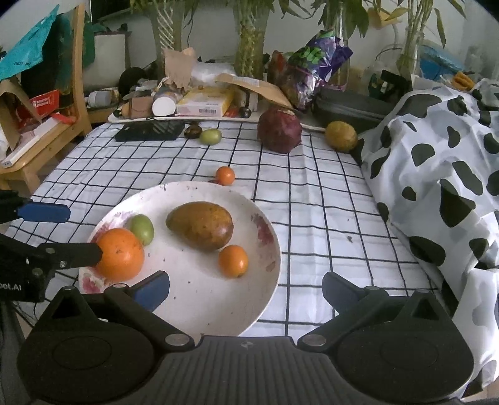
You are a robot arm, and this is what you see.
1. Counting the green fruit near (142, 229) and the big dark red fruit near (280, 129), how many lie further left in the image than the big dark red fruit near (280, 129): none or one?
one
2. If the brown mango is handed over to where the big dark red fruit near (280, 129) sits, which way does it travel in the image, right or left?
right
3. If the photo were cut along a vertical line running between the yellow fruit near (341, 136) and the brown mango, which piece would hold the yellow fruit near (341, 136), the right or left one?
right
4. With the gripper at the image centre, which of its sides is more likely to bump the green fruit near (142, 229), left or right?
left
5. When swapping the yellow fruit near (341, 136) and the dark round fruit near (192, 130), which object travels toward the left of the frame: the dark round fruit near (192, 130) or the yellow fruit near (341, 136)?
the yellow fruit
